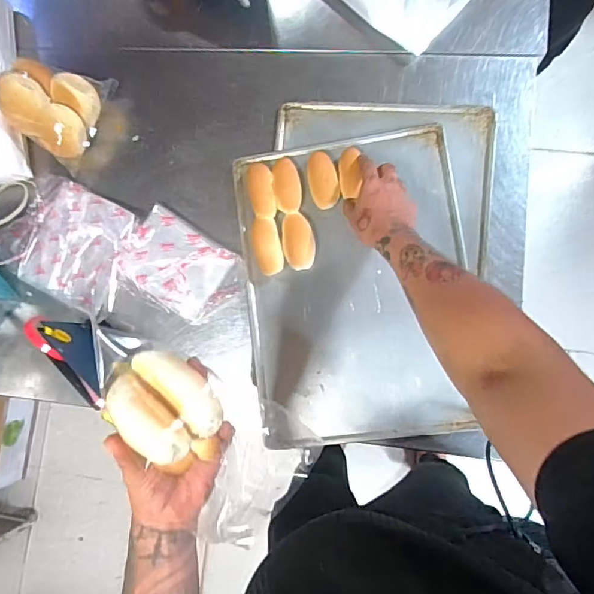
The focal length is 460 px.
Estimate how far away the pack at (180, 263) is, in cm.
70.9
